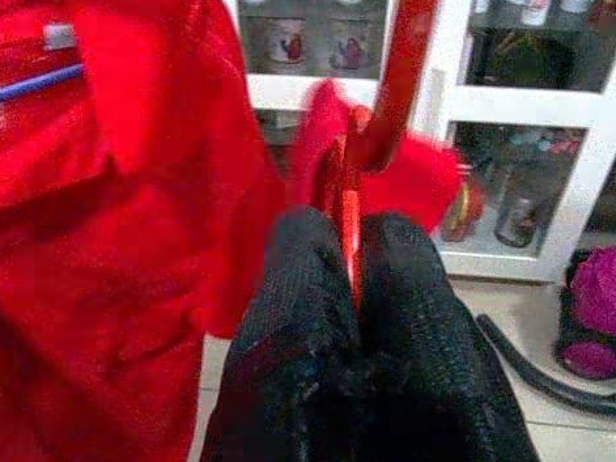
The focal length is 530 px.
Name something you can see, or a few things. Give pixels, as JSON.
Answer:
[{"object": "red hanger", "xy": [411, 35]}]

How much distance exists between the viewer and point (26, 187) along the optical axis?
0.277 meters

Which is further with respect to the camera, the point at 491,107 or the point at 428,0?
the point at 491,107

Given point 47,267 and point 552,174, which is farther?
point 552,174

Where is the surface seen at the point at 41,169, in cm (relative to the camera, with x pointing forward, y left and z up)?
(28.1, 14.3, 3.3)

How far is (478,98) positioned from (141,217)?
0.631m

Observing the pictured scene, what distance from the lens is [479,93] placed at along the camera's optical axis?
2.672 ft

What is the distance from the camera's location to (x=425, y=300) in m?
0.069

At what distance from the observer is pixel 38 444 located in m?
0.376

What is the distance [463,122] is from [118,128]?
72.2 centimetres

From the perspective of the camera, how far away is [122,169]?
10.67 inches

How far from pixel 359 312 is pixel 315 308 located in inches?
0.51

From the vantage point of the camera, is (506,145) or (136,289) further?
(506,145)

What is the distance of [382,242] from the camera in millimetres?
79

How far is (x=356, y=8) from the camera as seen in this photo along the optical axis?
0.818 m

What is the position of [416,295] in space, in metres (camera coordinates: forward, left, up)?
(0.070, -0.014, -0.008)

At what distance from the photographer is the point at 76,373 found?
0.379 m

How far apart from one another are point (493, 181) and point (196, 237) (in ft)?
2.372
